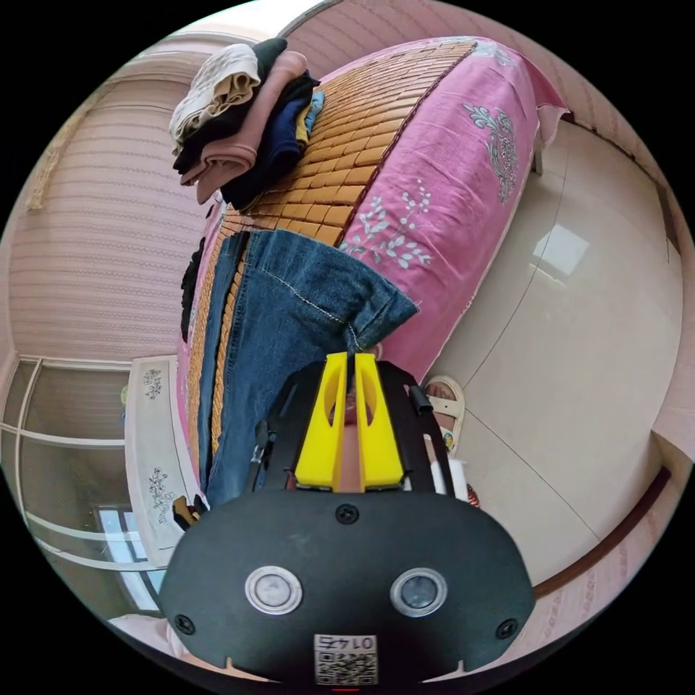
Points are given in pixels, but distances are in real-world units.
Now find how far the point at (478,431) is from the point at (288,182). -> 70.1 cm.
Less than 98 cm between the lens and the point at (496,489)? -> Yes.
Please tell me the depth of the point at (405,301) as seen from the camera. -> 12.4 cm.
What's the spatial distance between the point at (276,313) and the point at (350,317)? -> 9.6 cm.
